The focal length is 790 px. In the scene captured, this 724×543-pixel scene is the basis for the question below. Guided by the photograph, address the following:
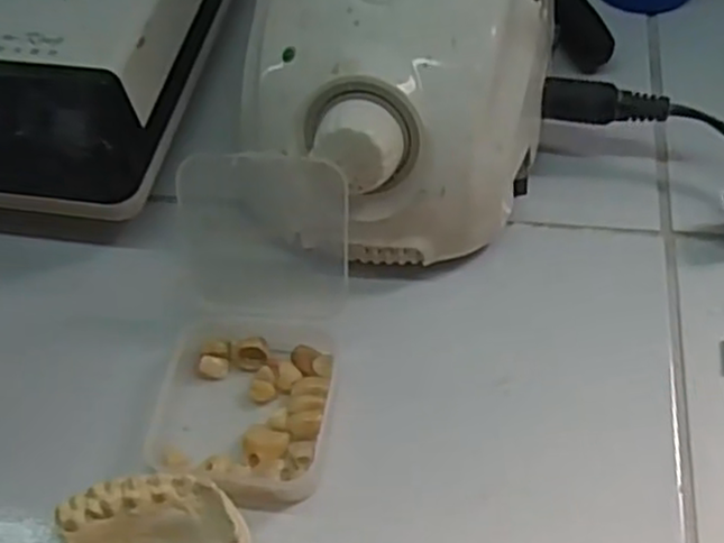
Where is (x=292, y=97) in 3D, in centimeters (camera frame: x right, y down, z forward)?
(-2.3, -5.9, 26.6)

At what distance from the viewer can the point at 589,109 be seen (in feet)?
0.97

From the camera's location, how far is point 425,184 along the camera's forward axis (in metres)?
0.26

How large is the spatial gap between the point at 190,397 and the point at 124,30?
131mm

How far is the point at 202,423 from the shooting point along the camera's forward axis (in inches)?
10.72

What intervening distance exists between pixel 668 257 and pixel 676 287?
1.3 cm

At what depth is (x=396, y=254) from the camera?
0.934 feet

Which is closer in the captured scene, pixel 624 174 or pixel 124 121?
pixel 124 121

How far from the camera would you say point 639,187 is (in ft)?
1.01

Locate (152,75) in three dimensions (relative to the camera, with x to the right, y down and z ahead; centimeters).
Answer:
(-7.8, -7.2, 29.3)

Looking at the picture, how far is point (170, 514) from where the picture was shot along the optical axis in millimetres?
233

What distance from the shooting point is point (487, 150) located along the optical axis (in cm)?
26.5

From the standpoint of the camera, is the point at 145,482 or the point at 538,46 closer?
the point at 145,482

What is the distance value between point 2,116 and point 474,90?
0.531 ft

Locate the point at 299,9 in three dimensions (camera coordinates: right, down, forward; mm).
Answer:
(-21, -89, 268)

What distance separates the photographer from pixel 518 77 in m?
0.27

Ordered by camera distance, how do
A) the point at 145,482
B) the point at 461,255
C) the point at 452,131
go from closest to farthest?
1. the point at 145,482
2. the point at 452,131
3. the point at 461,255

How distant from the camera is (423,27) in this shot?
255 mm

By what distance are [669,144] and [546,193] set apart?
57 mm

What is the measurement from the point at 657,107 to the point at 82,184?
211 millimetres

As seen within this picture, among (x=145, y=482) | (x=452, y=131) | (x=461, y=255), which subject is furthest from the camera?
(x=461, y=255)

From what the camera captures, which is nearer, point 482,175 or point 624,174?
point 482,175

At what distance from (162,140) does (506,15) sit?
0.14 m
